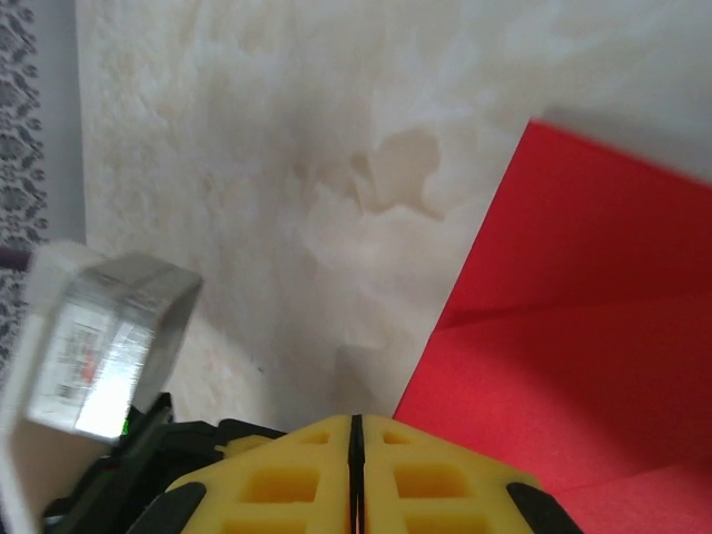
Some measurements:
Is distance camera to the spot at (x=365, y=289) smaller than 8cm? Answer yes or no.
no
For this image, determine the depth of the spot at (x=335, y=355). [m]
0.174m
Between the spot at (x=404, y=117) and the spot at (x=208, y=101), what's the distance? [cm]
15.1cm
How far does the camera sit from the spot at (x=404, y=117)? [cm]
13.7cm
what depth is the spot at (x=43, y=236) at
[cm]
54.3cm
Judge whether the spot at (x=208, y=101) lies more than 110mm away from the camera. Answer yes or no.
yes
